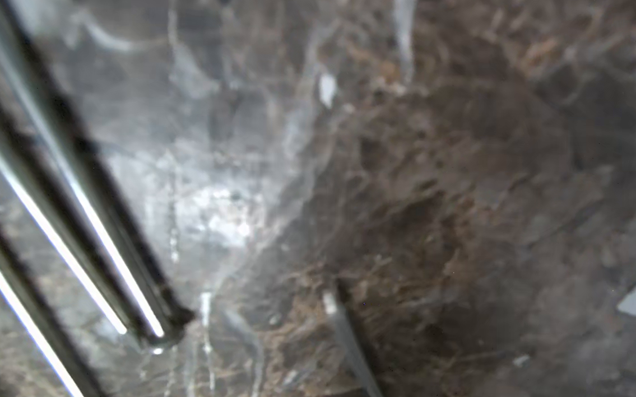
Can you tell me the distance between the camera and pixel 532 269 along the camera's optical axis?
0.062 meters

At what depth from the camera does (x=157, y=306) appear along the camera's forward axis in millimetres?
76

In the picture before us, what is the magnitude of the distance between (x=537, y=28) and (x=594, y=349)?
5.9 cm

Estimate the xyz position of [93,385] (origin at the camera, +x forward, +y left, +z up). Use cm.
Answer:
(9.0, 4.9, -3.9)

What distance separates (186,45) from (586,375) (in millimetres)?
93

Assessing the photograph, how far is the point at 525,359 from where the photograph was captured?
70 mm

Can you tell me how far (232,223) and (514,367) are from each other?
0.063m

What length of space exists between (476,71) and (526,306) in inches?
1.64

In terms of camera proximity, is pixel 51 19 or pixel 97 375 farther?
pixel 97 375

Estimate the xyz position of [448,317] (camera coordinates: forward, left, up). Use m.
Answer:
(0.069, -0.026, -0.022)

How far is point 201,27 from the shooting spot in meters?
0.058

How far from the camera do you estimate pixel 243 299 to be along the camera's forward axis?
0.244ft

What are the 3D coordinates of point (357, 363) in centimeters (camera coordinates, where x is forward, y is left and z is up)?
(7.6, -0.8, -3.3)

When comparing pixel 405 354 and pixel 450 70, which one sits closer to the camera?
pixel 450 70

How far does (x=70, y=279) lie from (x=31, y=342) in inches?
0.81

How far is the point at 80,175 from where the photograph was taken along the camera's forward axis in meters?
0.068

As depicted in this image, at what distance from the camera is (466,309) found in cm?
6.7

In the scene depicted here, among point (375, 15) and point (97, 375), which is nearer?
point (375, 15)

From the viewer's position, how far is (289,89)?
5.8 centimetres

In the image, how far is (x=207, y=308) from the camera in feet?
0.250
